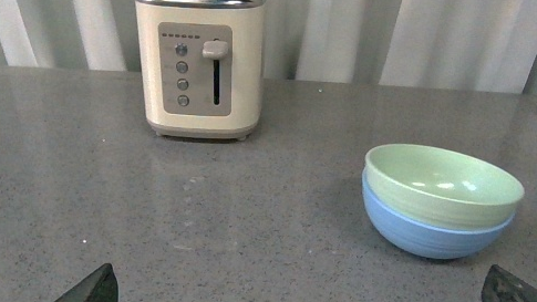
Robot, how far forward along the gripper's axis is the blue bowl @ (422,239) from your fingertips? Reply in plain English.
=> Along the tool axis, the blue bowl @ (422,239) sits beyond the tool tip by 0.21 m.
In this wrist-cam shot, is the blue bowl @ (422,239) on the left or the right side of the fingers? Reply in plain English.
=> To line up with the blue bowl @ (422,239), the gripper must shift right.
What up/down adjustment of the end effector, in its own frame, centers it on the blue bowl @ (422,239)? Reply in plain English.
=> For the arm to point straight at the blue bowl @ (422,239), its up/down shift in the tool frame is 0.15 m down.
